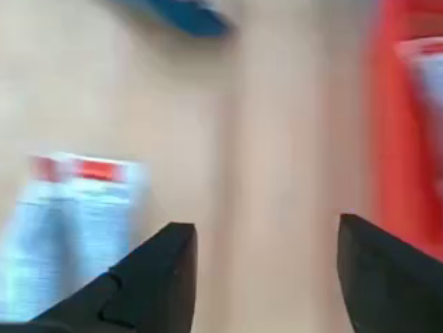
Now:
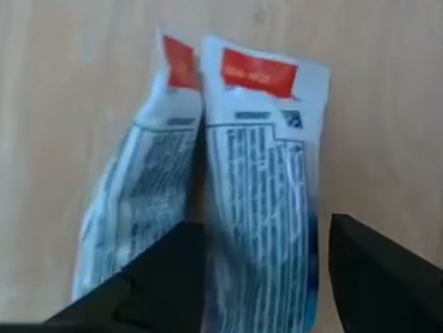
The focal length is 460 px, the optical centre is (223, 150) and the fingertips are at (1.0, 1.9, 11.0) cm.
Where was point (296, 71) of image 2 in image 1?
[117, 167]
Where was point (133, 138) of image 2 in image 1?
[23, 209]
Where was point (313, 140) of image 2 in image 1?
[132, 203]
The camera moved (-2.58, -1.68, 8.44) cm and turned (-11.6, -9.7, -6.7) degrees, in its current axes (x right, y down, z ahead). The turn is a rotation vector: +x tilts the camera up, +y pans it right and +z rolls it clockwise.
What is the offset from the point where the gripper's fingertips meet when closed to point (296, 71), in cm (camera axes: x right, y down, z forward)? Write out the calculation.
Match in image 1: (117, 167)
Lens distortion: small
Corrected for the turn = (117, 167) rotated by (11.6, 9.7, 6.7) degrees = (200, 66)
Shift in x = 200 - 296 = -96 px
Pixels from centre = 200 - 223 = -23 px
Depth = (focal length * move right - pixels from centre * move ahead) / shift = (460 * (-2.58) - (-23) * 8.44) / (-96) = (-1186.8 - (-194.12)) / (-96) = -992.68 / (-96) = 10.3 cm
Right of the camera = (x - centre x) * depth / focal length = (296 - 223) * 10.3 / 460 = 1.6 cm
Down from the camera = (y - centre y) * depth / focal length = (71 - 150) * 10.3 / 460 = -1.8 cm
Offset = (right, down, depth) - fingertips = (1.6, -1.8, 10.3) - (1.0, 1.9, 11.0) = (0.6, -3.7, -0.7) cm
Would closing now pinch that exact spot? no
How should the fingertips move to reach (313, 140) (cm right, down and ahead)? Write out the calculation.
Match in image 1: (132, 203)
Lens distortion: small
Corrected for the turn = (132, 203) rotated by (11.6, 9.7, 6.7) degrees = (211, 103)
Shift in x = 211 - 313 = -102 px
Pixels from centre = 211 - 223 = -12 px
Depth = (focal length * move right - pixels from centre * move ahead) / shift = (460 * (-2.58) - (-12) * 8.44) / (-102) = (-1186.8 - (-101.28)) / (-102) = -1085.52 / (-102) = 10.6 cm
Right of the camera = (x - centre x) * depth / focal length = (313 - 223) * 10.6 / 460 = 2.1 cm
Down from the camera = (y - centre y) * depth / focal length = (140 - 150) * 10.6 / 460 = -0.2 cm
Offset = (right, down, depth) - fingertips = (2.1, -0.2, 10.6) - (1.0, 1.9, 11.0) = (1.1, -2.1, -0.4) cm
Would closing now pinch that exact spot? no
